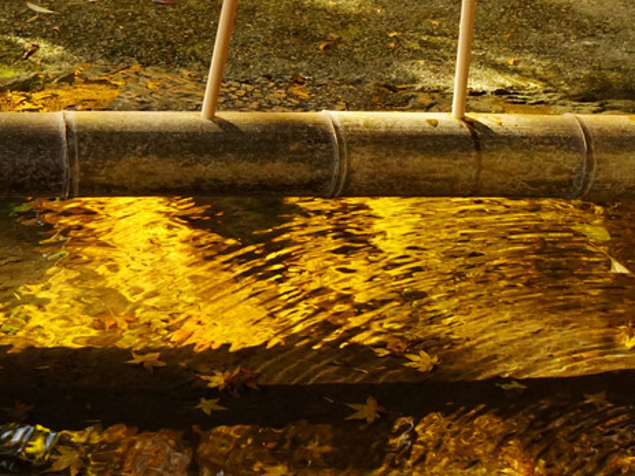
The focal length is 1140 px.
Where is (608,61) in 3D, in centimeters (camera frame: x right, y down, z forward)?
(126, -76, 498)

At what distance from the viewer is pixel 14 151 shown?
2.92m

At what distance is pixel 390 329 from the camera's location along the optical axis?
3243 millimetres

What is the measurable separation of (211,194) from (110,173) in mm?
282

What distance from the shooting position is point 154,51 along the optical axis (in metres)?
4.70

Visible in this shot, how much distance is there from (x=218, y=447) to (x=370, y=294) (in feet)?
2.75

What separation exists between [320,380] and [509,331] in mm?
612

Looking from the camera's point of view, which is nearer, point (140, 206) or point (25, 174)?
point (25, 174)

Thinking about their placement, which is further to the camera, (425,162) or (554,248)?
(554,248)

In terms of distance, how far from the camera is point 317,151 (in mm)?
3084

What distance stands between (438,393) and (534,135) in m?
0.78

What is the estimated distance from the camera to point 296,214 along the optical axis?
12.4 feet

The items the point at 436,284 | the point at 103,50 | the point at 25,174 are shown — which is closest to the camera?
the point at 25,174

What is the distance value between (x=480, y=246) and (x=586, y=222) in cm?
45

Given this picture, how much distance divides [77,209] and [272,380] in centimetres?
107

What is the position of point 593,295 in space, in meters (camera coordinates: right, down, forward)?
(0.84, 0.18, 3.50)

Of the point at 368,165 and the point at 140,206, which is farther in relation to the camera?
the point at 140,206

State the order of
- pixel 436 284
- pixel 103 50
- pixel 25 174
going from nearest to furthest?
pixel 25 174 < pixel 436 284 < pixel 103 50

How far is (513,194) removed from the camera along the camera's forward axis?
3267 millimetres

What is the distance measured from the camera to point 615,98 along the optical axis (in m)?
4.64

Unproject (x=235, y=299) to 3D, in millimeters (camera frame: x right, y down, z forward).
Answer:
(-238, 179, 3298)

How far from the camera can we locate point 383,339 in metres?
3.20

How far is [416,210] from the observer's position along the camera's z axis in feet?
12.7
